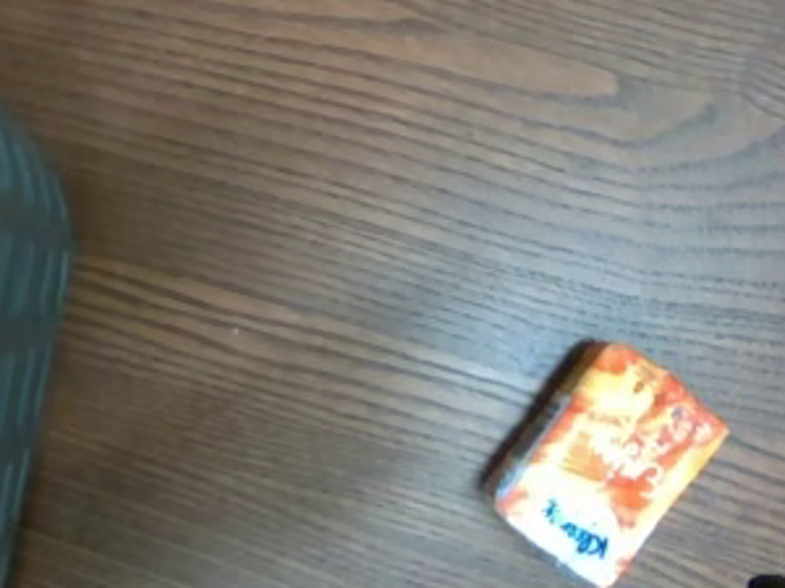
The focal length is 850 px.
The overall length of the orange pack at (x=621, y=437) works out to 78 mm.
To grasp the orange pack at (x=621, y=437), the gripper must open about 55 mm.
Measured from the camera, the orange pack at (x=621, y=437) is 303 mm away.
